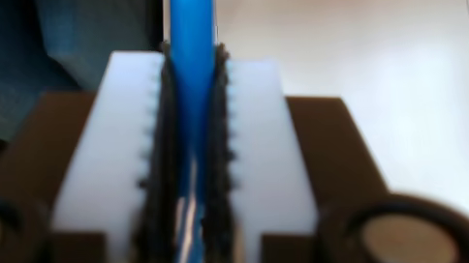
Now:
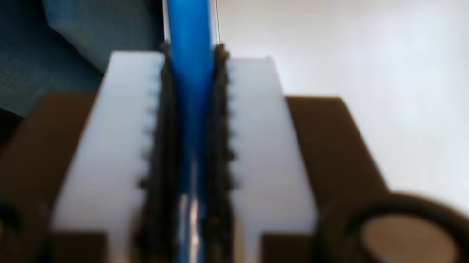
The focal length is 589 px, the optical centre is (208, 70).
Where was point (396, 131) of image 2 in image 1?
[395, 172]
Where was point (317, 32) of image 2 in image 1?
[317, 68]
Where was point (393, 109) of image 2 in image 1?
[393, 150]
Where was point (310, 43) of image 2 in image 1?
[310, 80]
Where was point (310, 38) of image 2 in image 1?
[310, 74]
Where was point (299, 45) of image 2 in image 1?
[300, 81]
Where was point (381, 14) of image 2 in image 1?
[382, 52]
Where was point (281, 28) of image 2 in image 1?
[282, 63]
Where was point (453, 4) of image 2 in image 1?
[454, 46]
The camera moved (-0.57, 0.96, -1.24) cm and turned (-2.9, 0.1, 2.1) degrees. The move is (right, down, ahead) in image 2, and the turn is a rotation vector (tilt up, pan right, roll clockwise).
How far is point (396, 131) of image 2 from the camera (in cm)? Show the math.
Same point in image 1: (395, 172)
Lens distortion: small
Without the rotation = (395, 172) rotated by (2.9, -0.1, -2.1) degrees = (396, 135)
Parallax in y = 135 - 131 = 4 px, too small to triangulate
Depth ≈ 173.6 cm
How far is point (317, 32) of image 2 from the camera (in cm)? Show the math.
Same point in image 1: (317, 68)
Lens distortion: small
Without the rotation = (317, 68) rotated by (2.9, -0.1, -2.1) degrees = (315, 34)
Parallax in x = 315 - 317 = -2 px, too small to triangulate
Depth ≈ 185.1 cm
